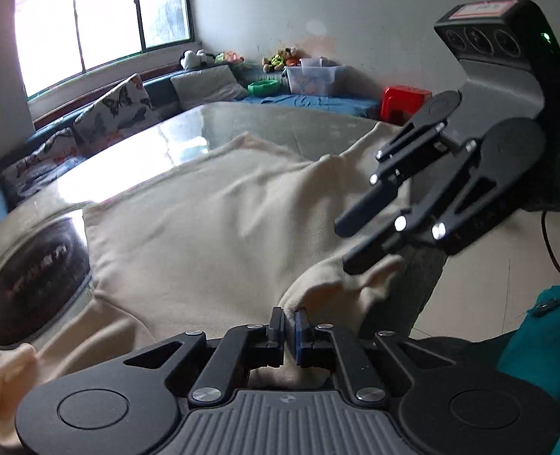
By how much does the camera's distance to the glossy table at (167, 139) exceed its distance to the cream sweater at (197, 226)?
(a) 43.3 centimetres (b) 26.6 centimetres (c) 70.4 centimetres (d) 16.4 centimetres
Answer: (b)
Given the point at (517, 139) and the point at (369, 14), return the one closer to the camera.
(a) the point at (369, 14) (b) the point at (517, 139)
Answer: (b)
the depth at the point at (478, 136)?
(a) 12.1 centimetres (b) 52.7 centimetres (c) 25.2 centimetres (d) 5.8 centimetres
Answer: (a)
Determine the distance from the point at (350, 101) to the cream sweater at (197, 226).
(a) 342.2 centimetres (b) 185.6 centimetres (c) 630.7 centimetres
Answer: (b)
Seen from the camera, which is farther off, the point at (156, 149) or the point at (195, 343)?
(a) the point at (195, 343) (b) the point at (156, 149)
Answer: (b)
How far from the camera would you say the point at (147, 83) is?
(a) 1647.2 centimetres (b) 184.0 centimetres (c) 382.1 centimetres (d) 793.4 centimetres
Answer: (b)
